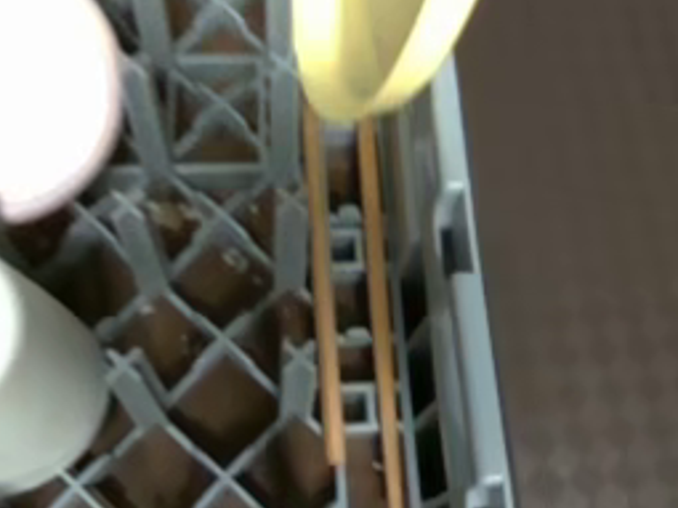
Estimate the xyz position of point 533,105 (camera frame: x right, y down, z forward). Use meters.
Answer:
(0.094, -0.072, 0.415)

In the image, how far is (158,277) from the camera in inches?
13.16

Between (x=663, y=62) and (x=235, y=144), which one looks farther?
(x=663, y=62)

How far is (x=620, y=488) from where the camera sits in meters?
0.35

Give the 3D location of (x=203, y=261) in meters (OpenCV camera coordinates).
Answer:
(-0.057, 0.003, 0.372)

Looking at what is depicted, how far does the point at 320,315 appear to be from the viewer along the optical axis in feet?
1.14

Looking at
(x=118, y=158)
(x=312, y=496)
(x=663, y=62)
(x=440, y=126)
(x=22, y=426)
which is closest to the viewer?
(x=22, y=426)

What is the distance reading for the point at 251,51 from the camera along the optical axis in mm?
401

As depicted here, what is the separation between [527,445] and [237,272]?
14.1 centimetres

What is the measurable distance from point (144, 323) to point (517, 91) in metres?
0.21

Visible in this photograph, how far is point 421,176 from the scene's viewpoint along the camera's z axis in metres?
0.33

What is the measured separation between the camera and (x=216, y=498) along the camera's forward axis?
328mm

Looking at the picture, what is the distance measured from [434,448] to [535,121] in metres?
0.17

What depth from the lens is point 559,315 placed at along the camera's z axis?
37.6 centimetres

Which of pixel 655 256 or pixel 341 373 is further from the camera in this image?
pixel 655 256

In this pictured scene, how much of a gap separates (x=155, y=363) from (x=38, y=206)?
0.08 m

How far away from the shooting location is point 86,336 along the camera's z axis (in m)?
0.32

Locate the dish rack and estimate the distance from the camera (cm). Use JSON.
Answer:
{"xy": [482, 488], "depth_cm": 25.7}
